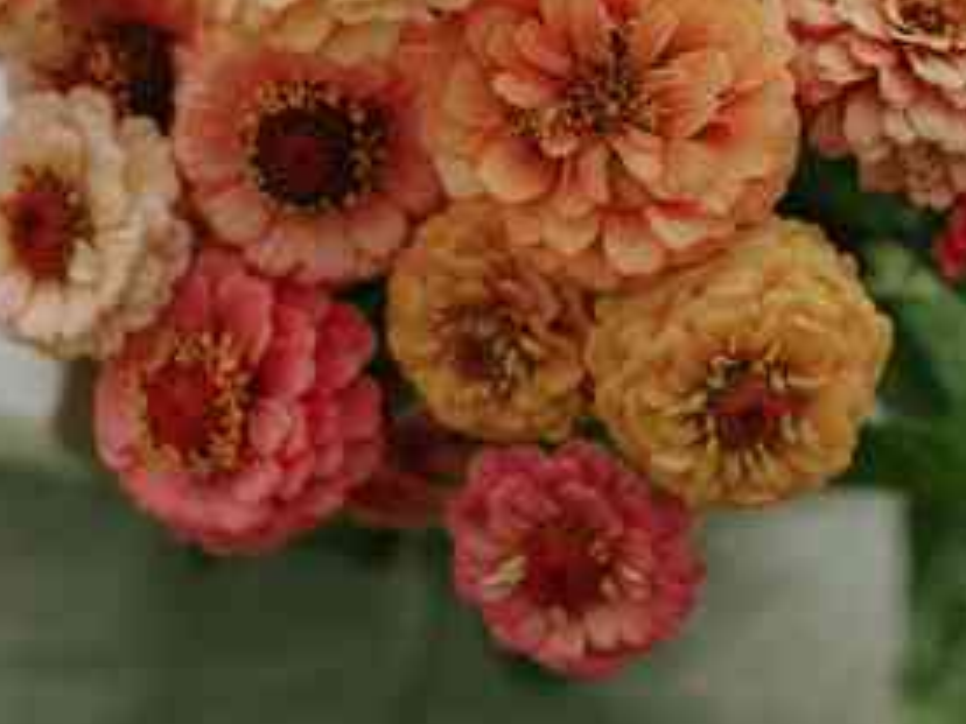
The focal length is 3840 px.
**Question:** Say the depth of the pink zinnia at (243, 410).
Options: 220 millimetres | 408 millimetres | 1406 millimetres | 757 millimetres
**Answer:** 757 millimetres

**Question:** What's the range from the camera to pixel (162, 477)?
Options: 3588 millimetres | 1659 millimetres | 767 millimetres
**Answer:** 767 millimetres

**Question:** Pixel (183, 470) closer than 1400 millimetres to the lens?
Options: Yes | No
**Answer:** Yes

